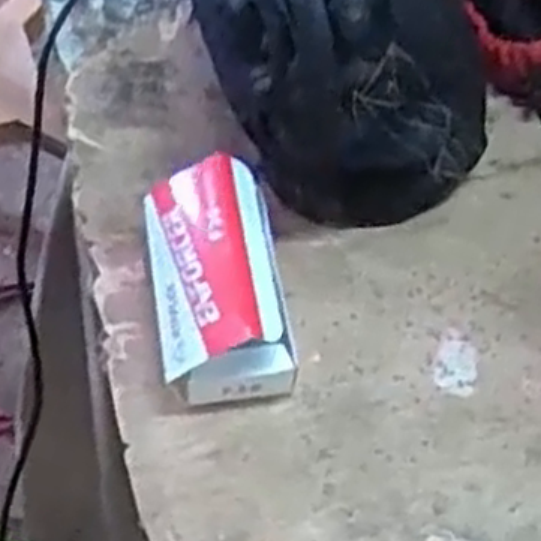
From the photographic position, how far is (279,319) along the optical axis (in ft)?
1.946

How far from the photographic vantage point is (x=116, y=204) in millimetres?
700

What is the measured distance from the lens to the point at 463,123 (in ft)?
2.288

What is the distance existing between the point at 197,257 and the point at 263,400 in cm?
8.9

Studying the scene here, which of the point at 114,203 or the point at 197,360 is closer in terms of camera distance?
the point at 197,360

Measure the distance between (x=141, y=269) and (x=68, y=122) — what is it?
14.2 centimetres

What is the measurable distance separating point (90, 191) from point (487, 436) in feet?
0.966

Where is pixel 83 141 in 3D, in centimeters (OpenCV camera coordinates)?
(-12.4, -8.6, 72.9)

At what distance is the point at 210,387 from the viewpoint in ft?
1.990

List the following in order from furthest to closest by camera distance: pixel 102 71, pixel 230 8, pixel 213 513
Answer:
pixel 102 71 → pixel 230 8 → pixel 213 513

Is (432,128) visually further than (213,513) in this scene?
Yes

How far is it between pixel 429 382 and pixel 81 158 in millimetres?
274

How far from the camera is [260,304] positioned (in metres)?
0.586

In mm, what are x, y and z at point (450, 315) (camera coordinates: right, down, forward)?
(109, 27, 657)

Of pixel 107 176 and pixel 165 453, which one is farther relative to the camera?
pixel 107 176

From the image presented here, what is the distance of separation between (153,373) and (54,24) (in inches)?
13.02

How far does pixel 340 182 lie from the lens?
680mm

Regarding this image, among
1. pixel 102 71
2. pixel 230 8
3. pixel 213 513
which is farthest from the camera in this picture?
pixel 102 71

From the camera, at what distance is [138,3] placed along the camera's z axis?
81.7 cm

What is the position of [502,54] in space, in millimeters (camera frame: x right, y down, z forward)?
(160, -149, 744)

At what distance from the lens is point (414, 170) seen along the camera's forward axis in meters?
0.680

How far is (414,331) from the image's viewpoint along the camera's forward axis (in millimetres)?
651

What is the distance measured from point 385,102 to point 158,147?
16.3 centimetres
